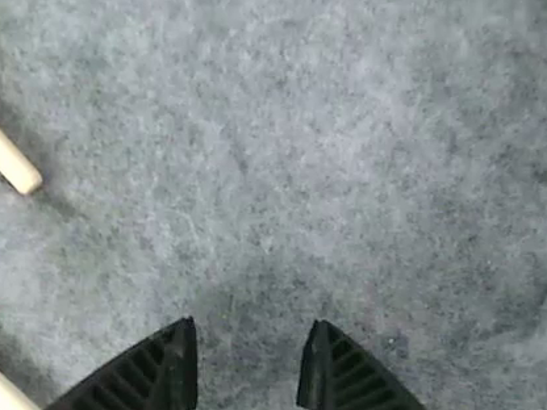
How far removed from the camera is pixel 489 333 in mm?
140

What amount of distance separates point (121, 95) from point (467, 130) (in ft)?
0.256

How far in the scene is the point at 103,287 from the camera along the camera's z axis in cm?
12.8

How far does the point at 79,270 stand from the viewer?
0.127 m

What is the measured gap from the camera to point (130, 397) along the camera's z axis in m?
0.099

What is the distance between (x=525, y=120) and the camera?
0.464 feet

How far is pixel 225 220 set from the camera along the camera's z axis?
0.132 m

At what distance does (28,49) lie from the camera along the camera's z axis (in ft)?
0.414

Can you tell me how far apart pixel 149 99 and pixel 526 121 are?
0.086 metres

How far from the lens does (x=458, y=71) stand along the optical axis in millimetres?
139

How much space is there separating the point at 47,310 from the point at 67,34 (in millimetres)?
60

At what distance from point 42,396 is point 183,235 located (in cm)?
4.7

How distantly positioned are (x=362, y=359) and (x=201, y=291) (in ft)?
0.130

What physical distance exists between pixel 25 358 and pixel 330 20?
0.328 ft

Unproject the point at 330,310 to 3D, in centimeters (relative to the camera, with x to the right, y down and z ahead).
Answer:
(1.3, 2.4, 13.5)

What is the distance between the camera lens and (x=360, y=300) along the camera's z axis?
0.447 ft

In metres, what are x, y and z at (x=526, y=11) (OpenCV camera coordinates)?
(0.057, -0.043, 0.141)

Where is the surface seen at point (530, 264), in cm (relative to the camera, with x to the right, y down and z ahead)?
(6.0, 1.4, 14.1)
